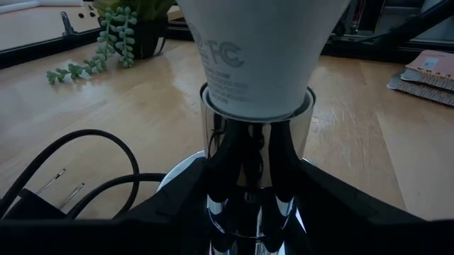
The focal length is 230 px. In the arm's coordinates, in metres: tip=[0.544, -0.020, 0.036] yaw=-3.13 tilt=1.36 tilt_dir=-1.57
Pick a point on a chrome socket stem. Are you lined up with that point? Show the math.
Chrome socket stem: at (250, 166)
Going straight down, the gripper lands at: (242, 223)
Gap right in the image ≈ -0.003 m
Gap up in the image ≈ -0.020 m (measured parallel to the ground, though from here the point appears above the landing spot)
Image right, in the arm's axes = (cos(yaw), sin(yaw)) = (cos(-3.13), sin(-3.13)) = (-1.000, -0.012)
Image up, in the arm's axes = (-sin(yaw), cos(yaw)) = (0.012, -1.000)
Move = gap right * image right + gap up * image up = -0.003 * (-1.000, -0.012) + (-0.020) * (0.012, -1.000) = (0.003, 0.020) m
New position = tip + move = (0.544, -0.020) + (0.003, 0.020) = (0.547, 0.000) m
Length of the move = sqrt(0.003^2 + 0.020^2) = 0.02022 m
Lined up (within 0.02 m)? 0.02022 >= 0.02, so no
